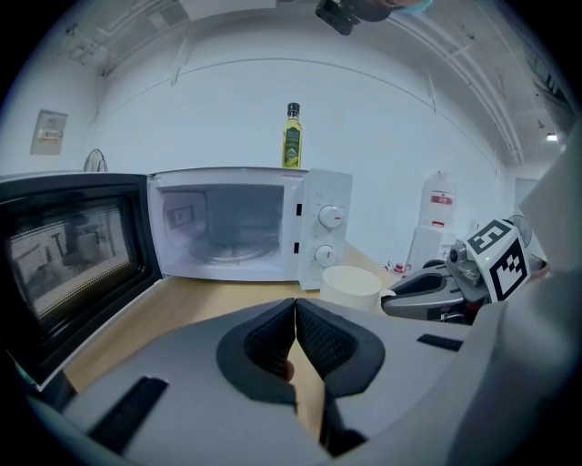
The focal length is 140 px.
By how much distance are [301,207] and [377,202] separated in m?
0.96

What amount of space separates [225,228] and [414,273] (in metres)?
0.57

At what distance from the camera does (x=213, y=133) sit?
30.30 inches

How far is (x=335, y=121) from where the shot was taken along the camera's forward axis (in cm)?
80.0

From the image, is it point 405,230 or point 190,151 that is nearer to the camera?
point 190,151

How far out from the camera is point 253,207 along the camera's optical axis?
50.6cm

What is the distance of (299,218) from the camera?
0.880 ft

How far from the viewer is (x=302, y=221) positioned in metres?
0.27

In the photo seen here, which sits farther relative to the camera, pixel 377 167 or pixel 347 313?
pixel 377 167

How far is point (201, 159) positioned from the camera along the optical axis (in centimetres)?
81.1

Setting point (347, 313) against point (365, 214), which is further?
point (365, 214)

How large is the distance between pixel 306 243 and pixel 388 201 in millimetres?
1059

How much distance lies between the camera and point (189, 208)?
391 millimetres

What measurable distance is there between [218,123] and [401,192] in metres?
1.51

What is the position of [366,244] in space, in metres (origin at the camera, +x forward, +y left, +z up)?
(1.023, -0.597, -0.097)

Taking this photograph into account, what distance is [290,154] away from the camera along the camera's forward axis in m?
0.32

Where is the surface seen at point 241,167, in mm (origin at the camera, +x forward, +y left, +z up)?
(228, 93, 117)
